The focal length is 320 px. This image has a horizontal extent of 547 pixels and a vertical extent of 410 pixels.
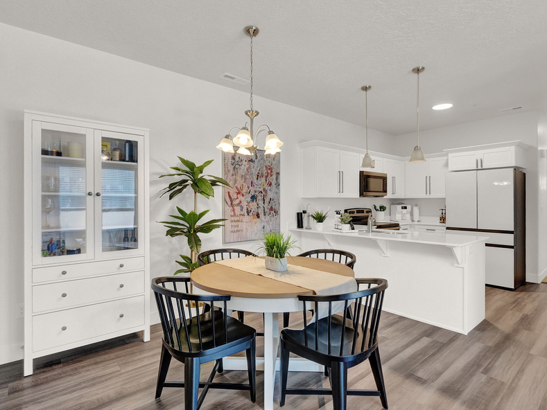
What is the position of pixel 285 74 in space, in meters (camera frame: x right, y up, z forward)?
(0.14, 1.45, 3.58)

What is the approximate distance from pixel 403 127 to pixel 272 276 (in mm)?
4934

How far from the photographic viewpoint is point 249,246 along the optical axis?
13.8 feet

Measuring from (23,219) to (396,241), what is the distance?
3.57 m

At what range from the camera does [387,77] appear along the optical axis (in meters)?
3.66

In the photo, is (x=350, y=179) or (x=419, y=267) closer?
(x=419, y=267)

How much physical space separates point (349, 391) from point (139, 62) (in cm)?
348

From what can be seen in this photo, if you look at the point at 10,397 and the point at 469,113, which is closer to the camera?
the point at 10,397

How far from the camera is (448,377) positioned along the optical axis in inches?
93.2

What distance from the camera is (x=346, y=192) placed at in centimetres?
512

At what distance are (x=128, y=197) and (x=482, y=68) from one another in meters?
3.80

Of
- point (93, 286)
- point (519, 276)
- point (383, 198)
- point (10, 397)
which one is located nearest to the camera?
point (10, 397)

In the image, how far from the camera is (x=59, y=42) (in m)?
2.88

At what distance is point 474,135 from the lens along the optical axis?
5613 mm

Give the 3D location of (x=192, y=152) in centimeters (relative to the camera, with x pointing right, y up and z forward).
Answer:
(-93, 60, 370)

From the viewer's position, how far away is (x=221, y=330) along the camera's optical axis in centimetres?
208

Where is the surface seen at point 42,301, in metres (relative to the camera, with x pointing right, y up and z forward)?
(-1.77, -0.74, 2.47)

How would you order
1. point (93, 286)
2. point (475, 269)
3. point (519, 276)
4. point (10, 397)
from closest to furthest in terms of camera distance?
point (10, 397) < point (93, 286) < point (475, 269) < point (519, 276)

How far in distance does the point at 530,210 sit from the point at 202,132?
202 inches

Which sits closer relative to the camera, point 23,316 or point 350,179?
point 23,316

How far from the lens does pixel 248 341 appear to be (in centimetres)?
202

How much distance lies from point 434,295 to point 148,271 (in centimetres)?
289

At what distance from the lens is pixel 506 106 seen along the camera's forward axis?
15.4 ft
